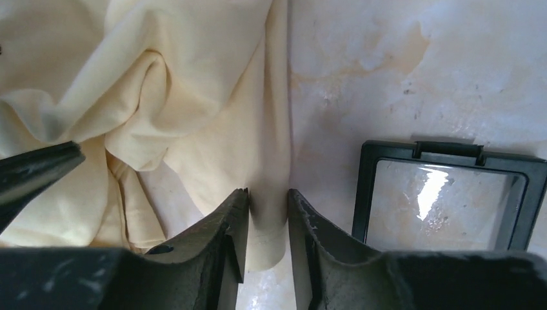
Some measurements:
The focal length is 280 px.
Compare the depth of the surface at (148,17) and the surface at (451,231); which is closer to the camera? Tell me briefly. Pretty sure it's the surface at (148,17).
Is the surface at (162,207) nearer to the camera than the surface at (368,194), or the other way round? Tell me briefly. Should be the surface at (368,194).
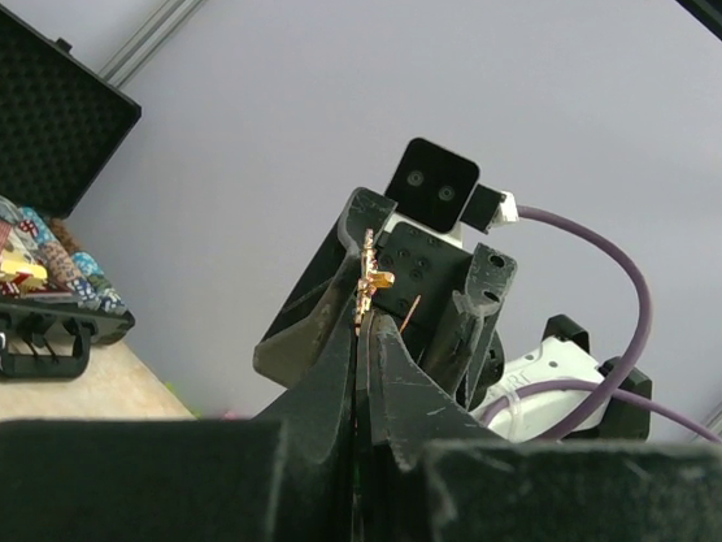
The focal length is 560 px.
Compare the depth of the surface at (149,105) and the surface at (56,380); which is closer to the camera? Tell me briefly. Pretty sure it's the surface at (56,380).
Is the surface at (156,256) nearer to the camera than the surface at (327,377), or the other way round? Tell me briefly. Should be the surface at (327,377).
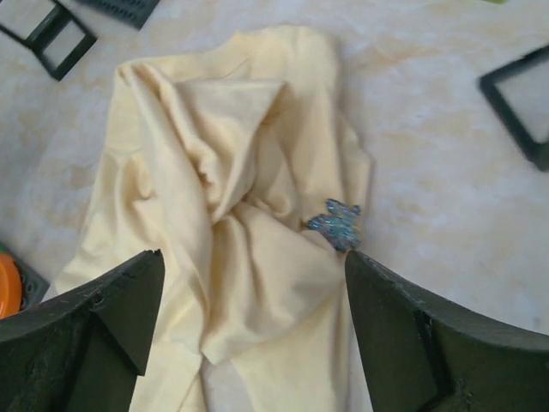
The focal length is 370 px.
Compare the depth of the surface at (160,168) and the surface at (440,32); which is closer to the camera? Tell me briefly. Pretty sure it's the surface at (160,168).
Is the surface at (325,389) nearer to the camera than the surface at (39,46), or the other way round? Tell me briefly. Should be the surface at (325,389).
